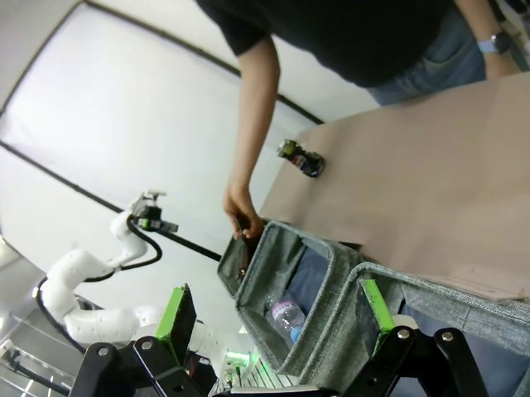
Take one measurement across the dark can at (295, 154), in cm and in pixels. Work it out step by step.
Physical span ≈ 13.3 cm
Opposite edges: (280, 145), (322, 170)
Span in pixels = √((322 − 280)² + (170 − 145)²) = 49 px
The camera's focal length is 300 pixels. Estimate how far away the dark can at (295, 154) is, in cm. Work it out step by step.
Depth = focal length × physical span / span in pixels = 300 × 13.3 / 49 = 81.4 cm
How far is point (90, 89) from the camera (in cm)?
139.1
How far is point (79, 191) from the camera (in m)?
1.309
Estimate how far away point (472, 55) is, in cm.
43.5
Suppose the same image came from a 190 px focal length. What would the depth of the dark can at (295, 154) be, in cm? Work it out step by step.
Depth = focal length × physical span / span in pixels = 190 × 13.3 / 49 = 51.6 cm
